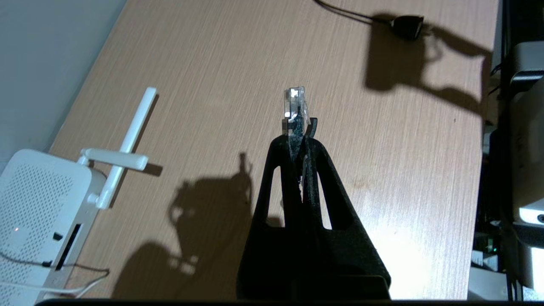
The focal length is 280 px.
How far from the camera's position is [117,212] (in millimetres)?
300

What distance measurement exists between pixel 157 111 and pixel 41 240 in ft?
0.560

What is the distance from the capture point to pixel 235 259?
28.6cm

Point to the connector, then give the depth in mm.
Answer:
[294,104], 111 mm

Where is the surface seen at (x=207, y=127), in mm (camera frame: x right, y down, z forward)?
(-76, -35, 323)

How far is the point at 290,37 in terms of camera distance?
1.146 ft

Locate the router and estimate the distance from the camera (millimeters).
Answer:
[38,203], 265 millimeters

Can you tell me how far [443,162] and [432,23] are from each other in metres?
0.180

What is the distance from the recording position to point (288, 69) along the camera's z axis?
0.338 meters

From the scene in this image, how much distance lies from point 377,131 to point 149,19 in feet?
1.070

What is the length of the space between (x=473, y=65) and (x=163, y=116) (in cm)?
37.6

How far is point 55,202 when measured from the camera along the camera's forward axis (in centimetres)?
26.6

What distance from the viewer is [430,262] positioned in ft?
0.917

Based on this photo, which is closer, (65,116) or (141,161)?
(141,161)

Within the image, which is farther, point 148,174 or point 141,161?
point 148,174

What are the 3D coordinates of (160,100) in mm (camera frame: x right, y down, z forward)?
(-136, -69, 335)

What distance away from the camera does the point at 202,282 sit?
281mm

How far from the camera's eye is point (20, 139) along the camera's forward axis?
28.7 cm
